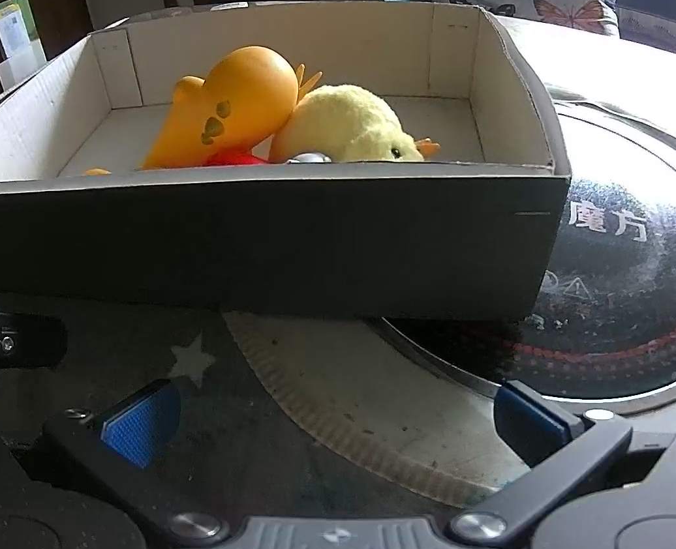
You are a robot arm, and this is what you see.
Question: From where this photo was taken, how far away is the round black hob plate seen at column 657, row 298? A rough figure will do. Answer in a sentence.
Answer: The picture puts the round black hob plate seen at column 657, row 298 at a depth of 19 cm.

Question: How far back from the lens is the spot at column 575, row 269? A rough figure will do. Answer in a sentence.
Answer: In camera coordinates, the spot at column 575, row 269 has a depth of 21 cm.

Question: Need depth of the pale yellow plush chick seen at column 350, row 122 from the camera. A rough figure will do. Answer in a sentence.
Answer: The pale yellow plush chick seen at column 350, row 122 is at a depth of 19 cm.

